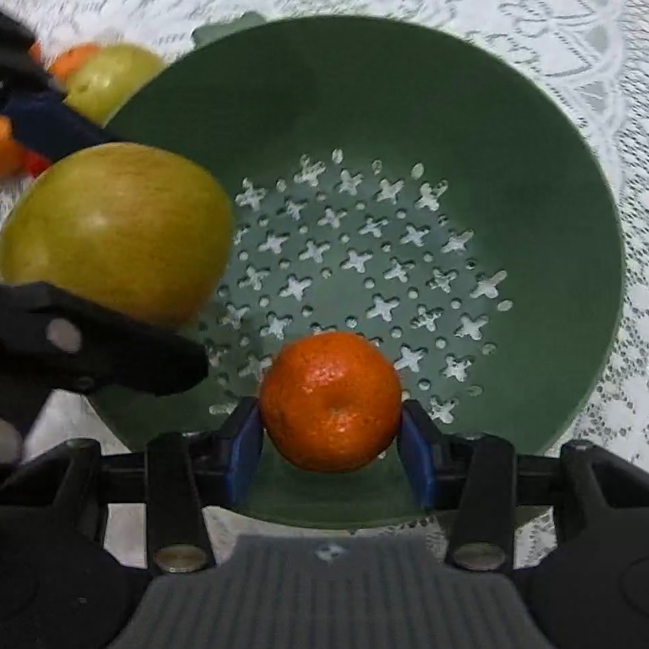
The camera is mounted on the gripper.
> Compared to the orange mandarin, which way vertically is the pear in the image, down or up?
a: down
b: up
b
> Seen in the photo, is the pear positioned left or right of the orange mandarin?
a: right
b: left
b
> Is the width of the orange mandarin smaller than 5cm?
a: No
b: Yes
b
